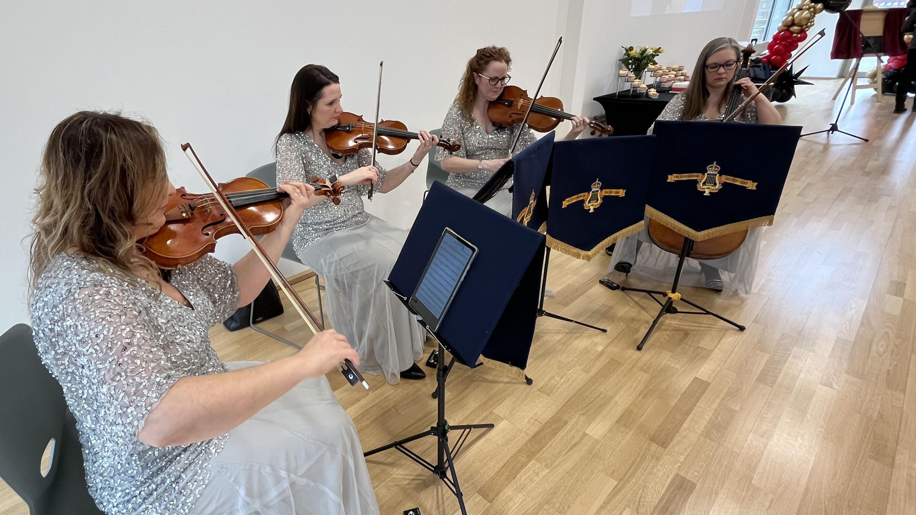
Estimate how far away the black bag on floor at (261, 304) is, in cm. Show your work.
Endpoints: (228, 329), (276, 287)
Real span ≈ 31.3 cm
Span in pixels = sqrt((276 - 228)^2 + (329 - 287)^2) = 64 px
Focal length ≈ 510 px
Distance from the camera = focal length * real span / span in pixels = 510 * 31.3 / 64 = 249.4 cm
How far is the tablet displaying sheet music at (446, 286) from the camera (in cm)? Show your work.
Endpoints: (463, 238), (422, 319)
Real span ≈ 22.8 cm
Span in pixels = sqrt((463 - 422)^2 + (319 - 238)^2) = 91 px
Distance from the camera = focal length * real span / span in pixels = 510 * 22.8 / 91 = 127.8 cm
